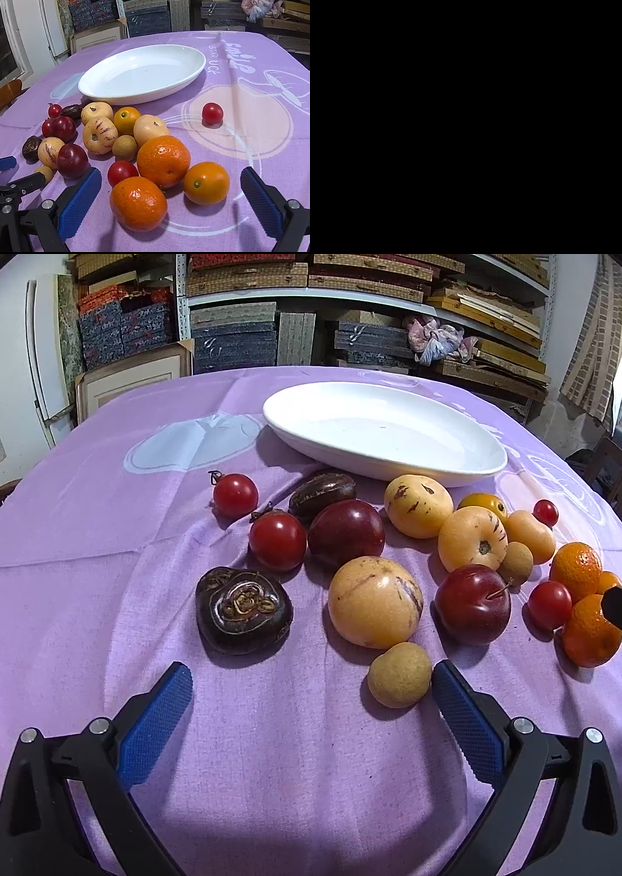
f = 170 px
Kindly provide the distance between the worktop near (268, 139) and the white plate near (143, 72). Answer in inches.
approximately 10.7in
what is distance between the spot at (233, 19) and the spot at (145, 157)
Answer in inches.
approximately 56.2in
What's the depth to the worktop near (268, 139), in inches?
approximately 6.6in
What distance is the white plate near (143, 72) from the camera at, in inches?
approximately 13.6in
